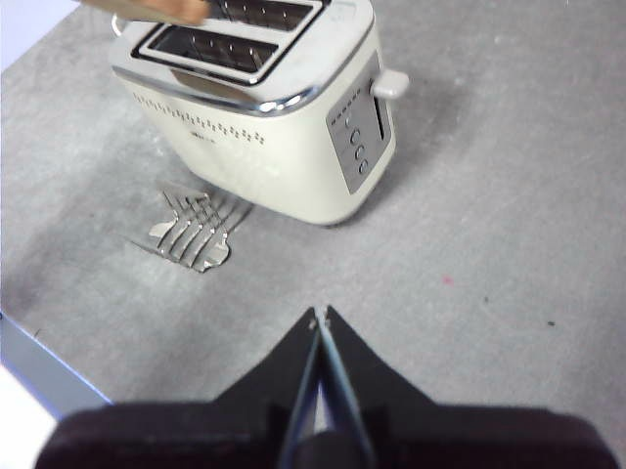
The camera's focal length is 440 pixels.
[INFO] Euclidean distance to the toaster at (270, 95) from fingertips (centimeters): 25
